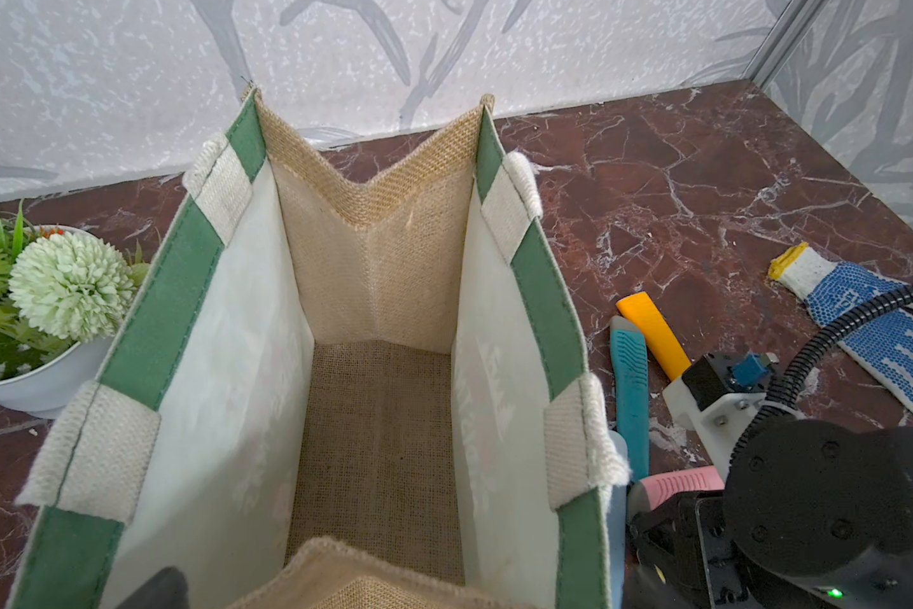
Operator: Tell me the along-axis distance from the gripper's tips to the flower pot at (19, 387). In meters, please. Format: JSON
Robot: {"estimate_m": 0.17}
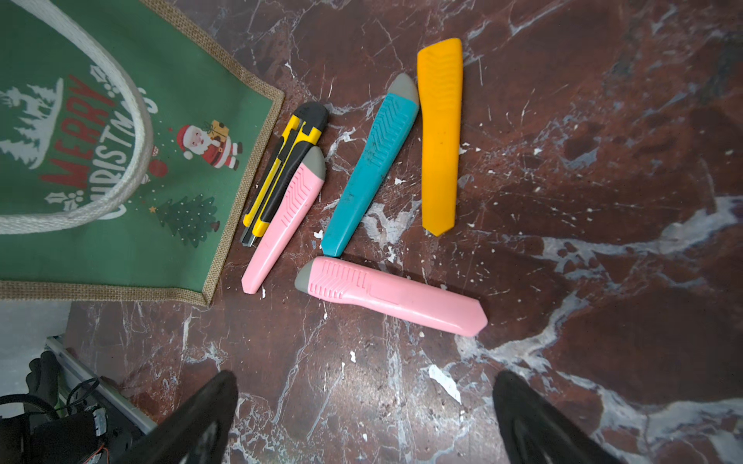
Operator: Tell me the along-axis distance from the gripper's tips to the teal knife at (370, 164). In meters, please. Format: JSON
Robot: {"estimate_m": 0.16}
